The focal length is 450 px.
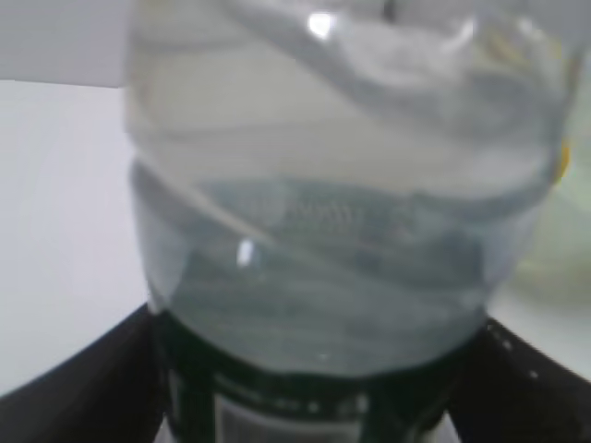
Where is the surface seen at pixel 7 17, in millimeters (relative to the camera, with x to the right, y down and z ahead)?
(-184, -119, 291)

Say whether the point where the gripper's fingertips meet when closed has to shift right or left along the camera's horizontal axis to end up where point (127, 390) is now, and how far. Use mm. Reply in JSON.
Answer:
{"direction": "left", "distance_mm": 35}

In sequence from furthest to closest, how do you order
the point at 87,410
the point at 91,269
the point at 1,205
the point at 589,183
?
the point at 589,183, the point at 1,205, the point at 91,269, the point at 87,410

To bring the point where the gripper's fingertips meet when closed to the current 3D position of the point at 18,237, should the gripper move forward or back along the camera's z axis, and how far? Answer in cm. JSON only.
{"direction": "forward", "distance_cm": 5.9}

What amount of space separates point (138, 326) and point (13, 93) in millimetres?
259

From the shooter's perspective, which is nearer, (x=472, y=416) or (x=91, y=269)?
(x=472, y=416)

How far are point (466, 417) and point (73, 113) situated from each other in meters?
0.262

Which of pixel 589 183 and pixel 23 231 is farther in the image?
pixel 589 183

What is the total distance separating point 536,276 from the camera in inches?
7.18

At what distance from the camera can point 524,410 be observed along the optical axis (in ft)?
0.251

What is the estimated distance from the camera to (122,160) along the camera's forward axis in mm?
234

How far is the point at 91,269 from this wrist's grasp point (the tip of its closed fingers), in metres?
0.091

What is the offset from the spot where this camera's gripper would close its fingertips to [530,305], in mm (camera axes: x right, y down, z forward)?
(85, 6, 49)

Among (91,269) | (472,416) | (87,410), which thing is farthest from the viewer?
(91,269)

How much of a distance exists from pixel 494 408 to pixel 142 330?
72 mm

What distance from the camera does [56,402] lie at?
70mm

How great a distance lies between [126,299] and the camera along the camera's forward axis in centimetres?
15.8

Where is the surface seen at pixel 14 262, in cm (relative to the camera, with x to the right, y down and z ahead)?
(-10.3, 2.2, 16.8)

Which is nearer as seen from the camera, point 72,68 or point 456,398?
point 456,398

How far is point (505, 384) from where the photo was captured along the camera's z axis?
0.275ft

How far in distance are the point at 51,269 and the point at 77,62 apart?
191 mm

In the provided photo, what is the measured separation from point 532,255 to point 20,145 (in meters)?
0.251

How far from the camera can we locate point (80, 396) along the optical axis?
73 millimetres

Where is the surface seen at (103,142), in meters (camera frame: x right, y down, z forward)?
(-0.103, -0.033, 0.246)

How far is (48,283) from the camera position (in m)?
0.161

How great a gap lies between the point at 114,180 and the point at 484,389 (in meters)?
0.183

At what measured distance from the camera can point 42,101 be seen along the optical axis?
11.14 inches
